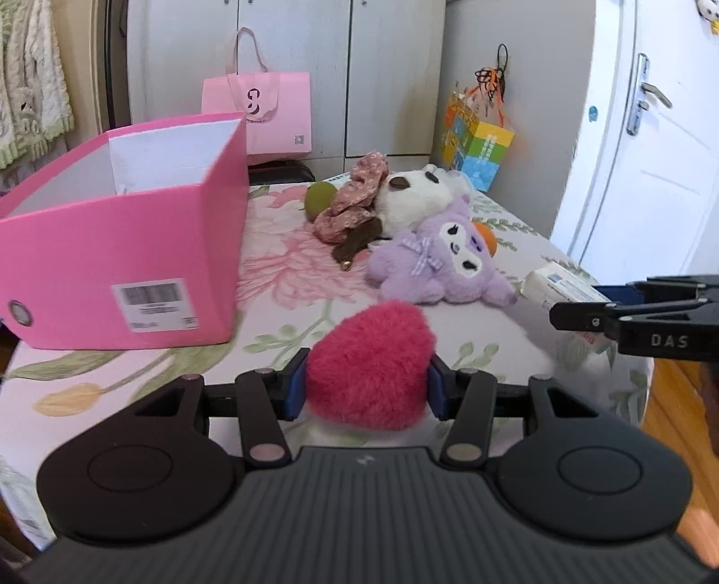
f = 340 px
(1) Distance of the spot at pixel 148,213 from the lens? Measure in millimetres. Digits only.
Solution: 143
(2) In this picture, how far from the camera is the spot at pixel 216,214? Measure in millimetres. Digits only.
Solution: 184
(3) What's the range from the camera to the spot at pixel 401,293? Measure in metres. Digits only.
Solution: 0.242
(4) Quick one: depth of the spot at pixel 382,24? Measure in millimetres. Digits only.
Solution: 859
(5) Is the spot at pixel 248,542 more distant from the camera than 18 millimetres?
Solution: yes
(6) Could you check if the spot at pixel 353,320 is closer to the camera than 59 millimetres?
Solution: no
